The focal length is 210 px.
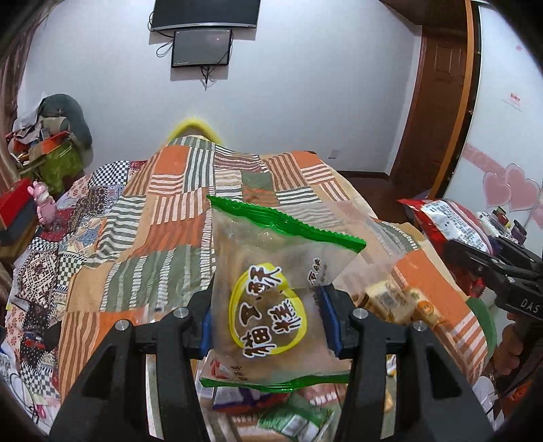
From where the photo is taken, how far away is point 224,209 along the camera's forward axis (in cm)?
10.2

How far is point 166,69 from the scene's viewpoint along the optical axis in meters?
1.012

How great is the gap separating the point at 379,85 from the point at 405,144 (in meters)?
0.701

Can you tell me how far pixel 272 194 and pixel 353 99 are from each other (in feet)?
5.024

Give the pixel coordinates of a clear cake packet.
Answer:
(272, 286)

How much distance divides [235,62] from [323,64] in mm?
698

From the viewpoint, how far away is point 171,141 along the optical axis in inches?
29.55

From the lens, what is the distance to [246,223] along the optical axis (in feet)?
0.326

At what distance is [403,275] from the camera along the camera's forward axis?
311 mm

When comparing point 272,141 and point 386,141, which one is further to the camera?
point 386,141

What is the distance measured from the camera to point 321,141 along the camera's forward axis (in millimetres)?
1754

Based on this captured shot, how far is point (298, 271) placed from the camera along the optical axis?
3.44 inches

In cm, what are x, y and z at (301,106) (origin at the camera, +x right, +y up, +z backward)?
(23.4, 91.3, -149.3)

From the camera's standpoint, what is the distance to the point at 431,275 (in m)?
0.303

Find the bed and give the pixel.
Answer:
[163, 231]

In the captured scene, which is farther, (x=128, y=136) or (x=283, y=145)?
(x=283, y=145)

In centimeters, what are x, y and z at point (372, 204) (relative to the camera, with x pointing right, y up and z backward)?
(88.5, 13.4, -170.8)

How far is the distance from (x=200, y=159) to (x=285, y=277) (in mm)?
729

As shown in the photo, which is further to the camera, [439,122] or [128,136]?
[439,122]
